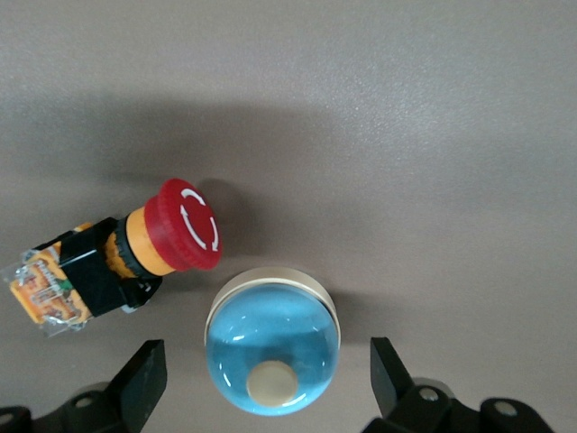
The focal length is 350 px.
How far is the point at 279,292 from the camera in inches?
5.67

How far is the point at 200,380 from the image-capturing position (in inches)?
7.07

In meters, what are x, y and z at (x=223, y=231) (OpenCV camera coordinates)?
(-0.031, 0.006, 0.159)

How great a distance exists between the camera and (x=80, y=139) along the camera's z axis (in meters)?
0.147

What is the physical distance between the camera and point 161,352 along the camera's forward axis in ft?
0.480

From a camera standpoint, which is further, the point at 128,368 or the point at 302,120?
the point at 302,120

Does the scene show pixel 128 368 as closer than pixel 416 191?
Yes

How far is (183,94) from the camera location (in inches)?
5.65

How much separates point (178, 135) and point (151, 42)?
0.037 m

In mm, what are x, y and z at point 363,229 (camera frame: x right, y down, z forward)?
(34, 5, 161)

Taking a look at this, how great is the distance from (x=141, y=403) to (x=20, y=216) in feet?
0.330

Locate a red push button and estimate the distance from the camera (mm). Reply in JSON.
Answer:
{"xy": [186, 226], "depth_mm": 127}

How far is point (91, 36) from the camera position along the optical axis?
13.7cm

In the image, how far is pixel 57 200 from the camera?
0.504 feet

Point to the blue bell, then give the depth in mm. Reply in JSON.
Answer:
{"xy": [272, 352], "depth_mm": 136}

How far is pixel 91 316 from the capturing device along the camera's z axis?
5.43 inches

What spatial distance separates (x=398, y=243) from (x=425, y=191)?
26 mm

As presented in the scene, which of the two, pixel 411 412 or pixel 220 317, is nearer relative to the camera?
pixel 411 412

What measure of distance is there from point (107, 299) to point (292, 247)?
0.260 ft
